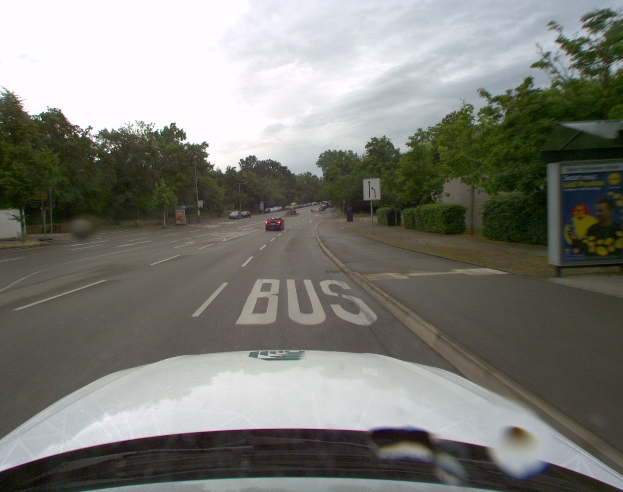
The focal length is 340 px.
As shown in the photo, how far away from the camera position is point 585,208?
7.42m

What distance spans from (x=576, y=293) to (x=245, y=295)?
225 inches

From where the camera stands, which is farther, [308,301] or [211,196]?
[211,196]

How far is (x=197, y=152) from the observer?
181ft

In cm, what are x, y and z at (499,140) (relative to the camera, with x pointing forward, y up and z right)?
(1203, 351, 615)

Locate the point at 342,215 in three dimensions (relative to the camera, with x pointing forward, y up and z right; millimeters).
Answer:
(68404, 5915, 5656)

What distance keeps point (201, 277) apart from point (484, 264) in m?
7.49

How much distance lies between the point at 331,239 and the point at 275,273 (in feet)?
45.7

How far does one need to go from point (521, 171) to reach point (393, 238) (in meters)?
10.9

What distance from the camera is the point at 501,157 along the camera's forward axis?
12.4 metres

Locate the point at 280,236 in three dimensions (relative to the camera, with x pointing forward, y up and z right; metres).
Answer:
(29.05, 0.82, -2.85)

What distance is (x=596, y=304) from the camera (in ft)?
17.9

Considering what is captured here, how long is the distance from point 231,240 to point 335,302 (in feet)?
61.4

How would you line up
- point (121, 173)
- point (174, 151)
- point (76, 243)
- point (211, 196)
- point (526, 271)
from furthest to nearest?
1. point (211, 196)
2. point (174, 151)
3. point (121, 173)
4. point (76, 243)
5. point (526, 271)

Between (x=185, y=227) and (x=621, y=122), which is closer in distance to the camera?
(x=621, y=122)

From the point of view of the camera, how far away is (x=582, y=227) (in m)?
7.46

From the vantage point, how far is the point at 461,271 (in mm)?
8694

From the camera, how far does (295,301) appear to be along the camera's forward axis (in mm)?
6632

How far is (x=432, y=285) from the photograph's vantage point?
23.7 feet

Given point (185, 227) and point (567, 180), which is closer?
point (567, 180)

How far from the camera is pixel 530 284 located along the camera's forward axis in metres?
6.99

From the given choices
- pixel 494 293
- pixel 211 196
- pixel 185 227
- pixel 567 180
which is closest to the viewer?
pixel 494 293

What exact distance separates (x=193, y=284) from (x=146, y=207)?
1712 inches
